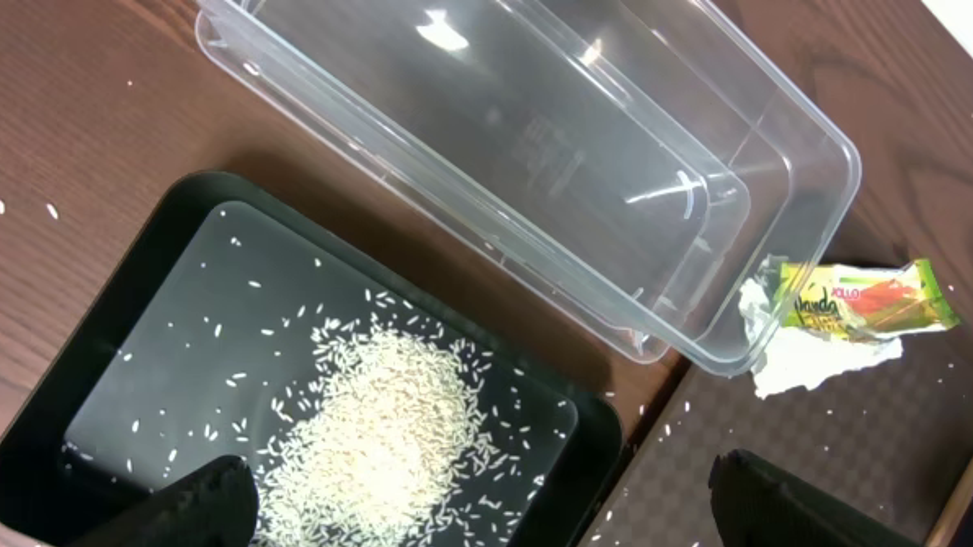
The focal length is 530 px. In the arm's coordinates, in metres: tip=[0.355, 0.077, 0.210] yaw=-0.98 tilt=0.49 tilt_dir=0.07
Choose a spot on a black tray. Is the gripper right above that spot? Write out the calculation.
Black tray: at (226, 237)
Where the gripper would land: (378, 340)
Error right in the image ≈ -0.080 m
Error up in the image ≈ 0.056 m
Image right, in the arm's axes = (cos(yaw), sin(yaw)) = (cos(-0.98), sin(-0.98)) = (0.557, -0.830)
Image up, in the arm's axes = (-sin(yaw), cos(yaw)) = (0.830, 0.557)
Move = error right × image right + error up × image up = -0.080 × (0.557, -0.830) + 0.056 × (0.830, 0.557) = (0.002, 0.098) m
Goal = tip + move = (0.355, 0.077) + (0.002, 0.098) = (0.357, 0.175) m
Distance to move = √(0.002² + 0.098²) = 0.098 m
Lined up (within 0.02 m)? 0.098 ≥ 0.02, so no
